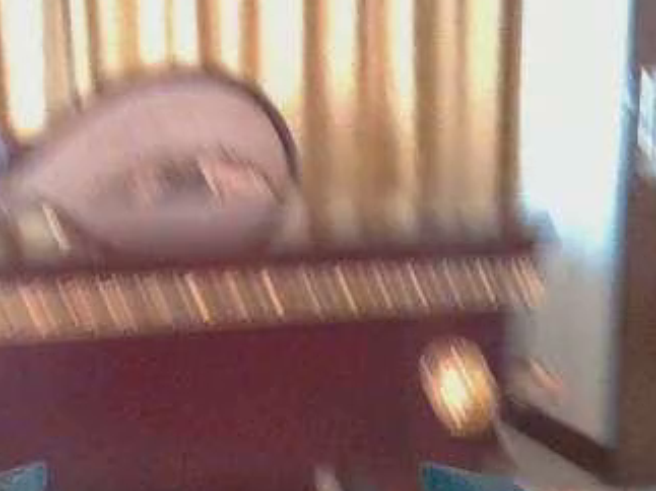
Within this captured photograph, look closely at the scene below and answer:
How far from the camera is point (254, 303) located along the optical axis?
21.95 inches

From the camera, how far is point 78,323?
0.529 meters

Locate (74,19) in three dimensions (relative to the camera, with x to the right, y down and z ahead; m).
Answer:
(-0.686, -0.617, 2.110)

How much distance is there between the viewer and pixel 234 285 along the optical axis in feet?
1.815

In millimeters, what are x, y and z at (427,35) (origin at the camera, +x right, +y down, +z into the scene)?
(274, -598, 2381)

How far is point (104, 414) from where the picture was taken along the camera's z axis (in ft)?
1.771

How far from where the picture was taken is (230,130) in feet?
6.121

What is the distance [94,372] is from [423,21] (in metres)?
2.022

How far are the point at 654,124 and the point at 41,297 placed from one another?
152.0 cm

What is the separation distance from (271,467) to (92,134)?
1.371 m

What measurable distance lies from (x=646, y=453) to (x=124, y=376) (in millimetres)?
1619

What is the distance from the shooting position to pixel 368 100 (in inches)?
93.62

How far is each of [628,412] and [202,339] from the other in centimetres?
154.3

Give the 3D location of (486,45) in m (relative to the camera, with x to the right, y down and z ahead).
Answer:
(0.443, -0.572, 2.422)

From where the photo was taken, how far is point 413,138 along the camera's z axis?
2404 mm

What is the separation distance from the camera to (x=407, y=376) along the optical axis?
0.597m

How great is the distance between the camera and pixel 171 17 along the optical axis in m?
2.188
